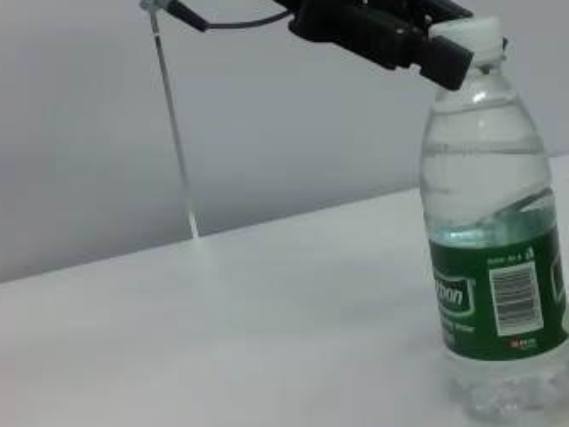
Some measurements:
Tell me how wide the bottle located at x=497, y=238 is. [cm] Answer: 5.8
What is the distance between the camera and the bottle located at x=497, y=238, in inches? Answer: 17.6
